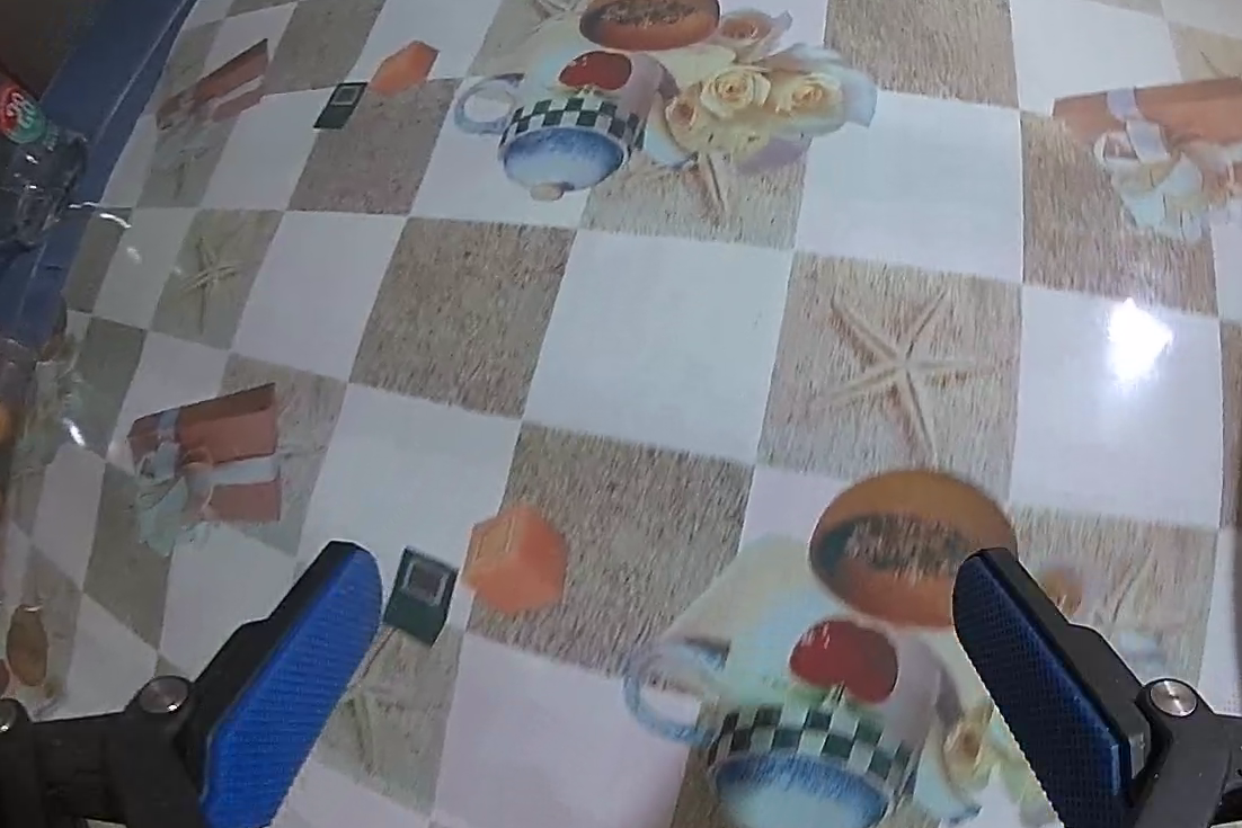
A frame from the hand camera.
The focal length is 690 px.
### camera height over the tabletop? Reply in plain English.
The camera is at 176 millimeters.

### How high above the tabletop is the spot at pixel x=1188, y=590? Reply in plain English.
Its height is 0 millimeters.

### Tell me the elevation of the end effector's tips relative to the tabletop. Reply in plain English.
The drop is 45 millimeters.

